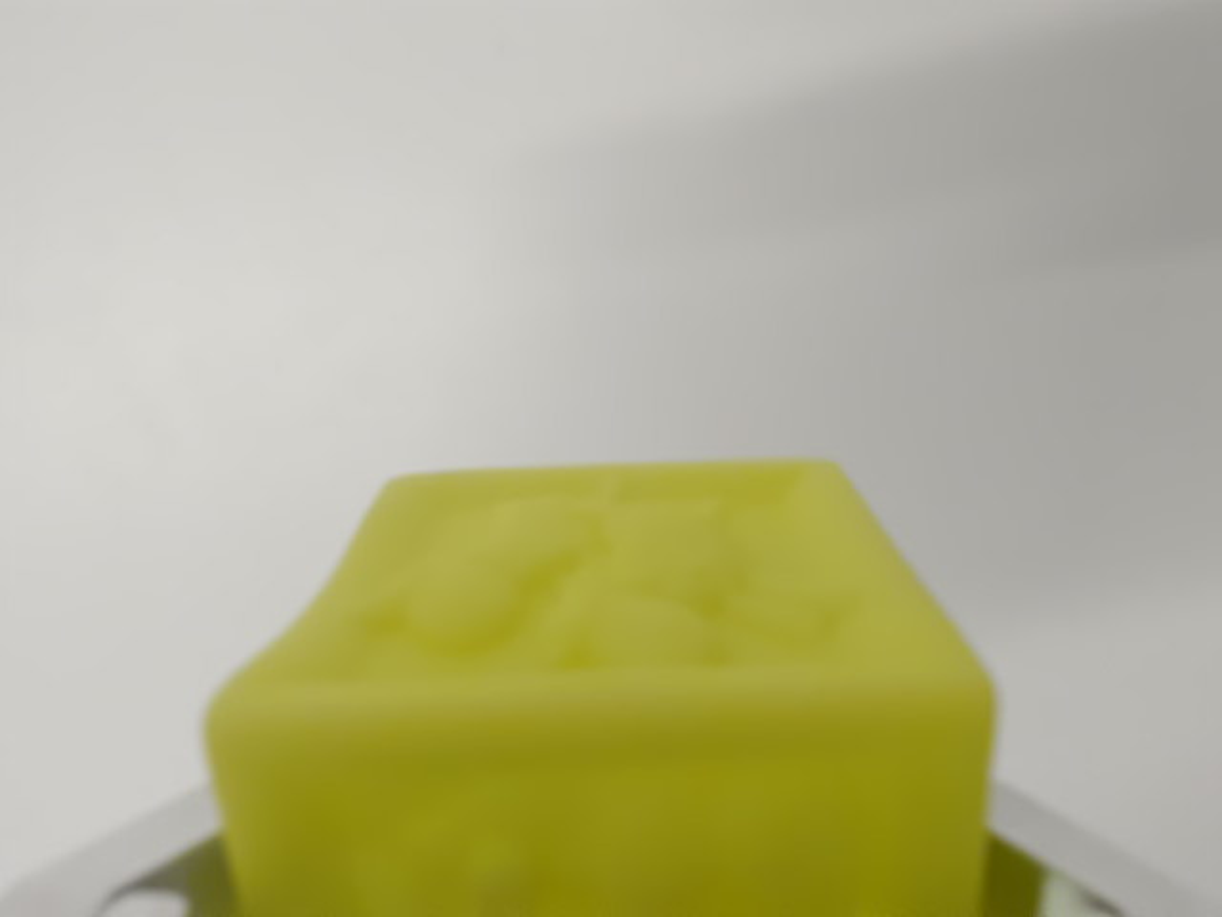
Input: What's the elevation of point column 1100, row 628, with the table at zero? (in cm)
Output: 0.0 cm
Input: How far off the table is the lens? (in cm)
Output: 35.6 cm
